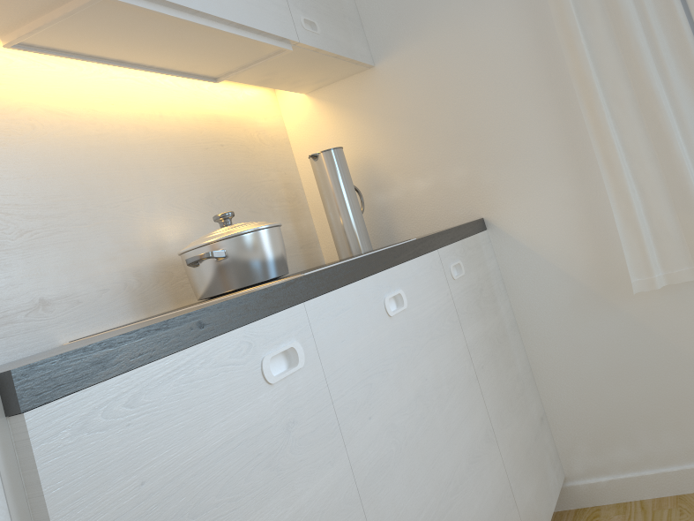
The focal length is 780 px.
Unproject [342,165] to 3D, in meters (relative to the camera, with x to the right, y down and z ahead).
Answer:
(-0.01, -0.31, 2.51)

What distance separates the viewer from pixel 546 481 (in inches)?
92.0

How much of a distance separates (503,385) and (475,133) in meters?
0.82

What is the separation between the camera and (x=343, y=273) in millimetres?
1440

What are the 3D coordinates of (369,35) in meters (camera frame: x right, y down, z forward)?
(0.08, -0.77, 2.62)

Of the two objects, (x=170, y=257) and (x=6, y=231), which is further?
(x=170, y=257)

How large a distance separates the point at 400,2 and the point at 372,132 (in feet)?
1.47

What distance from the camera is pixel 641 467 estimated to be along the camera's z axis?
2472 millimetres

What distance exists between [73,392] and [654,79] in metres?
1.95

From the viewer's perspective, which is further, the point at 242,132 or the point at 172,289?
the point at 242,132

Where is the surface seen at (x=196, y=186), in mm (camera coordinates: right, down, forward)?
(-421, -205, 2159)

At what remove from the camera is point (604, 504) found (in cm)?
252

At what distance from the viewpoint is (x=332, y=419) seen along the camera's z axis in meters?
1.26

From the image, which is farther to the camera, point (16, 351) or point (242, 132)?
point (242, 132)

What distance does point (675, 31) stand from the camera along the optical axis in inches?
86.6

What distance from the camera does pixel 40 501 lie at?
723 mm

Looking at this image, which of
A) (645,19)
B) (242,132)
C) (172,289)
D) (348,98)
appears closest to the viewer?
(172,289)

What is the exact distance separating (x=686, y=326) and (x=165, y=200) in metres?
1.56

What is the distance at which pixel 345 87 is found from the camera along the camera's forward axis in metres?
2.68

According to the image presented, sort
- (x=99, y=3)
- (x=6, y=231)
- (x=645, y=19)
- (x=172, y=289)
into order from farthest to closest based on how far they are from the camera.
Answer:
1. (x=645, y=19)
2. (x=172, y=289)
3. (x=6, y=231)
4. (x=99, y=3)

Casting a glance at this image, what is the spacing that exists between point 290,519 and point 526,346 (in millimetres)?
1618

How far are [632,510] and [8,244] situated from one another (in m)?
1.92

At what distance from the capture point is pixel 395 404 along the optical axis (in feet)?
4.91
